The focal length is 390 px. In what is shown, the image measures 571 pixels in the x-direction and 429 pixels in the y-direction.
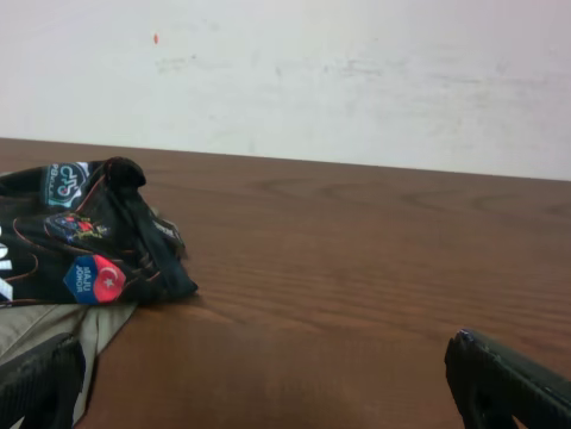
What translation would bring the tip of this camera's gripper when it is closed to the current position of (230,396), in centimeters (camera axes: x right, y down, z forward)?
(-3.3, 9.0, 16.6)

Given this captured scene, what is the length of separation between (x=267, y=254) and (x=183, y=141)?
0.937 ft

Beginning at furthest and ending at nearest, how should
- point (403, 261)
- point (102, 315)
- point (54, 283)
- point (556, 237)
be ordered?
point (556, 237), point (403, 261), point (102, 315), point (54, 283)

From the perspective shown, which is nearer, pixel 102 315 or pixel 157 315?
pixel 102 315

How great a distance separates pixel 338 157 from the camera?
0.600m

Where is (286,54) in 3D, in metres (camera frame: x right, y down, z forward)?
(0.000, -0.217, 0.523)

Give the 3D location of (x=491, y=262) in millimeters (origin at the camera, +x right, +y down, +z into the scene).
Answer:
(217, 51, 417)

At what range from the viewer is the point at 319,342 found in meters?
0.307

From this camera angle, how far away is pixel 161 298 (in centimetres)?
30.5

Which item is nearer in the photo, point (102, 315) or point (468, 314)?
point (102, 315)

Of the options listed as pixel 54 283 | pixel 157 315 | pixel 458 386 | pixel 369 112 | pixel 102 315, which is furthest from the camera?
pixel 369 112

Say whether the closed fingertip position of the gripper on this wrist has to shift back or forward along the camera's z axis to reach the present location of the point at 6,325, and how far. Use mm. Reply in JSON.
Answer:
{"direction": "forward", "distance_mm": 123}

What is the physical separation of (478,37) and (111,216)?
1.640 feet

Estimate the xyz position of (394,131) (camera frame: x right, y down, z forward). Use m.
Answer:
(0.159, -0.122, 0.577)

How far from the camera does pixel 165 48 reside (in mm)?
522

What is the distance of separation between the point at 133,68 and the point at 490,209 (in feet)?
1.725

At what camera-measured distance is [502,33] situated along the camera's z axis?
0.509m

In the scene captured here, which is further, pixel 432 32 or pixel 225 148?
pixel 225 148

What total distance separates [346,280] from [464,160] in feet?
1.119

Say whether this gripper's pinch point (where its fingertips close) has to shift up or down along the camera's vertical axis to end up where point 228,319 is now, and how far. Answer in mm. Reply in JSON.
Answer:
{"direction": "down", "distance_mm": 54}

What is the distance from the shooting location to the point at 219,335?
1.001 feet

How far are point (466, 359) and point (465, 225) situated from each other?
0.427m

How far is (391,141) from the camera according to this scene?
584 millimetres

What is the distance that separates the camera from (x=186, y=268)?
14.53 inches

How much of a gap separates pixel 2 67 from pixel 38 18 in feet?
0.337

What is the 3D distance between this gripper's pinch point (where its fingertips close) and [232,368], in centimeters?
20.3

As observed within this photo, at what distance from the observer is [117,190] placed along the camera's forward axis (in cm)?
32.1
